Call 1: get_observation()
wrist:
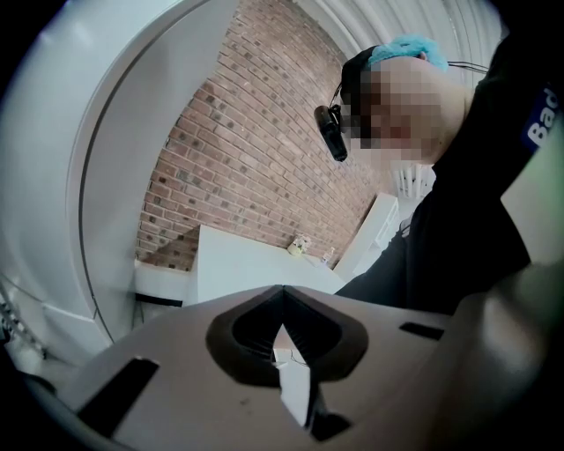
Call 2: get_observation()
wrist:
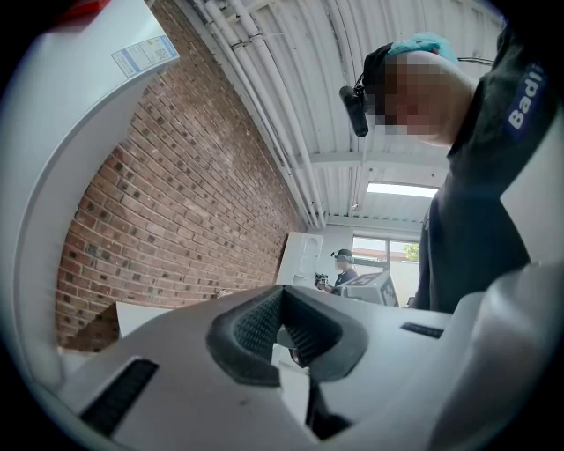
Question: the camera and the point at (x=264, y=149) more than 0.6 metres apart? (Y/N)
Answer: Y

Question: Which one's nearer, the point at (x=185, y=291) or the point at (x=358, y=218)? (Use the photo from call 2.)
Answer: point at (x=185, y=291)

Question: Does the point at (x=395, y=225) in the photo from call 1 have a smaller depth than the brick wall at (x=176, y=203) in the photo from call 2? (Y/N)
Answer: N

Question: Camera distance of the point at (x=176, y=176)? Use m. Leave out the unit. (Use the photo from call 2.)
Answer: 0.65

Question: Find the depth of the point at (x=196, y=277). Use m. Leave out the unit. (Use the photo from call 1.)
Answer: 0.41

